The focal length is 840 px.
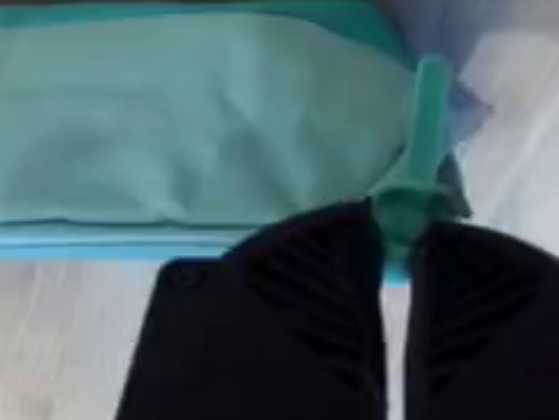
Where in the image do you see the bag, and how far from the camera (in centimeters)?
(83, 122), 24.5 centimeters

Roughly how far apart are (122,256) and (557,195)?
0.502ft

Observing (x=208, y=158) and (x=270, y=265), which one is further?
(x=208, y=158)

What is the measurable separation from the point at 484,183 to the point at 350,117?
0.303 feet

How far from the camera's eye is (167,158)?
234mm

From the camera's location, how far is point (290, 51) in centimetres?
23.4

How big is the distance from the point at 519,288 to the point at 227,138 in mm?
111

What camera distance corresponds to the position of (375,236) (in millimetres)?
167

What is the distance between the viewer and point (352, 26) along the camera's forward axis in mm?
253

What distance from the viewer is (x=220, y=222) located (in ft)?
0.741

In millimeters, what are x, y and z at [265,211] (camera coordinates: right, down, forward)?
(-3, 0, 223)

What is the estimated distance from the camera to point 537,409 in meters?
0.113

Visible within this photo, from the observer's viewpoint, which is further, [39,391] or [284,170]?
[39,391]

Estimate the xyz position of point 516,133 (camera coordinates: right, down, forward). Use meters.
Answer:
(0.082, -0.026, 0.279)

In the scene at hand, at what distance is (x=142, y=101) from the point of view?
0.243 m

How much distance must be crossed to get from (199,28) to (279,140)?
4.9cm

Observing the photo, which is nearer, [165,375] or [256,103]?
[165,375]

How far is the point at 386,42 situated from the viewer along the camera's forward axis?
0.251 m
